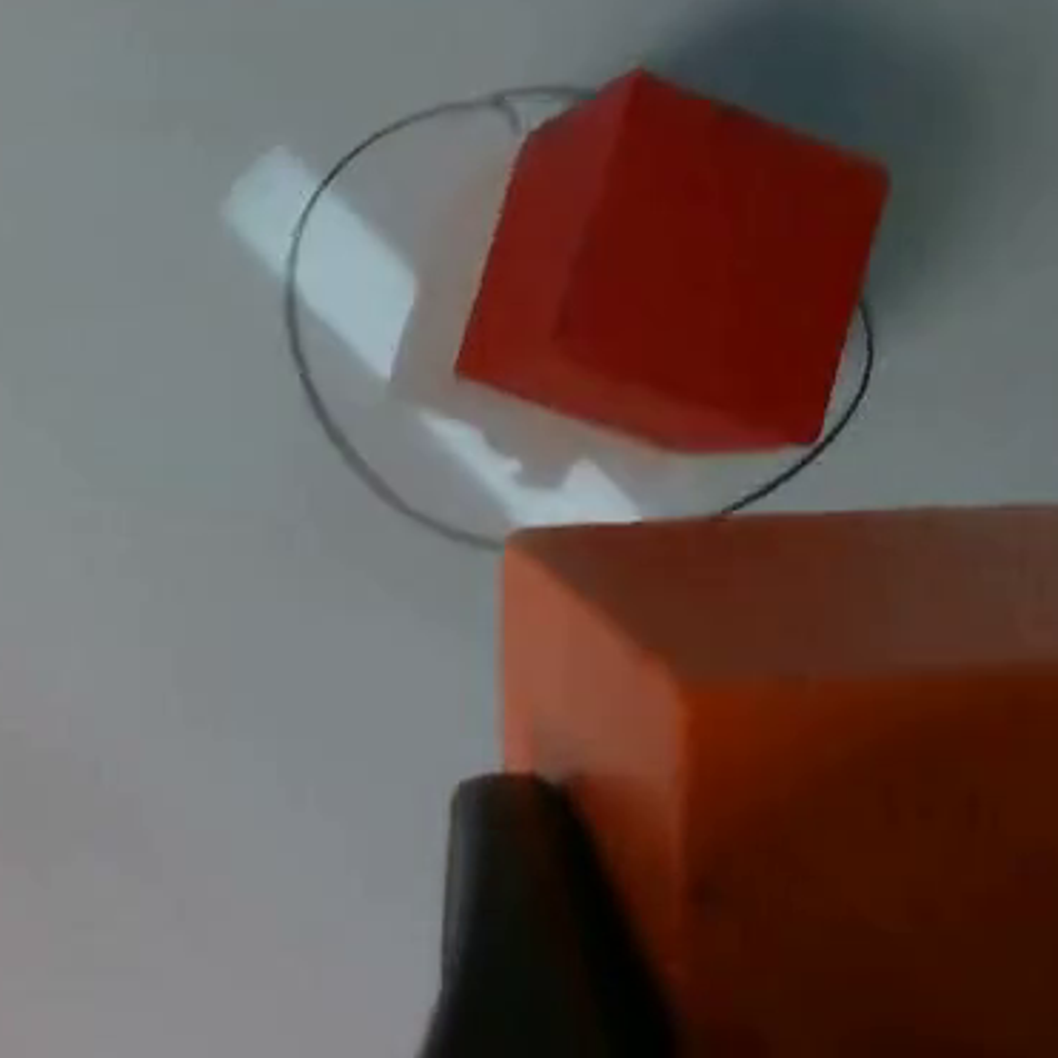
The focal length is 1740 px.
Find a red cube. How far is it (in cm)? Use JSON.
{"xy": [671, 280], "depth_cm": 28.4}
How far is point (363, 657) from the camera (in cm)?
32.7
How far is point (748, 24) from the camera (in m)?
0.357
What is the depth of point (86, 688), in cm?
31.7
